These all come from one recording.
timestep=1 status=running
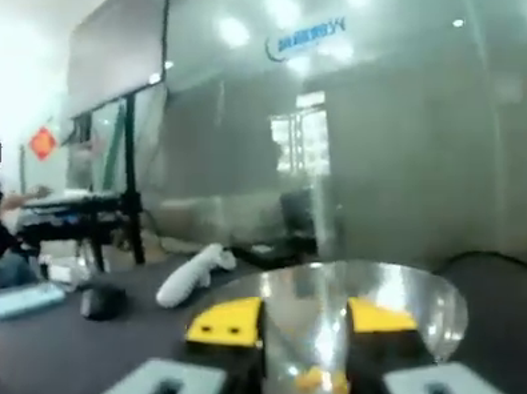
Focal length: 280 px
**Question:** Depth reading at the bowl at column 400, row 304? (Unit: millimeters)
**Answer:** Roughly 218mm.

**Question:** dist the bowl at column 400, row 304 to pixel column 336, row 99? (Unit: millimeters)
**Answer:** Somewhere around 502mm.

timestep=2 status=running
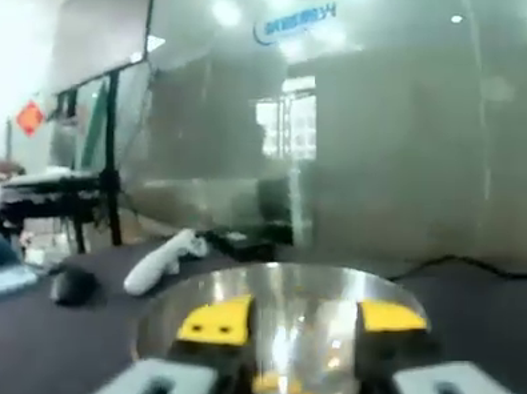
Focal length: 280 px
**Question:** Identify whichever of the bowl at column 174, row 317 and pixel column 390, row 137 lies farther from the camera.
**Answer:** It's pixel column 390, row 137.

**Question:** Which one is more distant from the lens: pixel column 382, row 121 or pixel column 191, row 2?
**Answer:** Pixel column 191, row 2 is farther.

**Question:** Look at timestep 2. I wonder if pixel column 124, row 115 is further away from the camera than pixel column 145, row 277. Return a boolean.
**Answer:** True

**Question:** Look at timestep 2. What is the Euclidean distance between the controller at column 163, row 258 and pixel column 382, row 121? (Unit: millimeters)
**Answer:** roughly 481mm

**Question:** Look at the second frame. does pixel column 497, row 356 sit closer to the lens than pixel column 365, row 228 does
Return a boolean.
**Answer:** True

